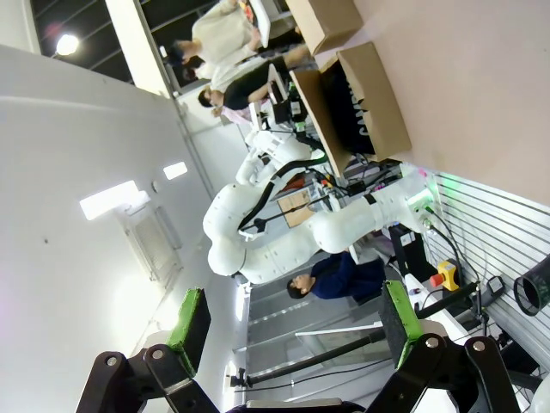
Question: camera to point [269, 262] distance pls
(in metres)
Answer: 0.94 m.

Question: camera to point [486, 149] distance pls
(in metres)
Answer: 0.37 m.

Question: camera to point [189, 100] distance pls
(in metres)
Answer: 5.37 m.

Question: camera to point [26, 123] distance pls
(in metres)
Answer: 1.67 m.

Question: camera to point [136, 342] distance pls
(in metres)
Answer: 2.06 m.

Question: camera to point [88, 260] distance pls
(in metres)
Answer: 1.94 m.

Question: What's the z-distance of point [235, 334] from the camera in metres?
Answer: 4.26 m.

